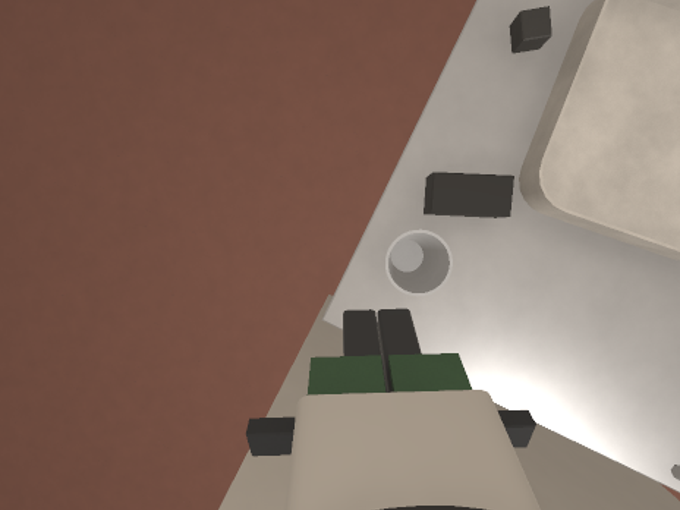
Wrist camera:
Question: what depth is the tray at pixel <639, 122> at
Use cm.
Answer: 40.1 centimeters or so.

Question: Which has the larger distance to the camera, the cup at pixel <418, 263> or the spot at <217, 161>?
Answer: The spot at <217, 161> is the more distant one.

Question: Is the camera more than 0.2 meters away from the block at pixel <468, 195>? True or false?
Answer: True

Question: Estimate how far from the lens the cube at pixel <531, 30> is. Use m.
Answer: That's 0.376 meters.

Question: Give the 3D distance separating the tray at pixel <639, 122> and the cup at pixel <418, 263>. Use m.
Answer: Roughly 0.302 meters.

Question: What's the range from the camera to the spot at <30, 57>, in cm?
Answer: It's roughly 123.7 centimeters from the lens.

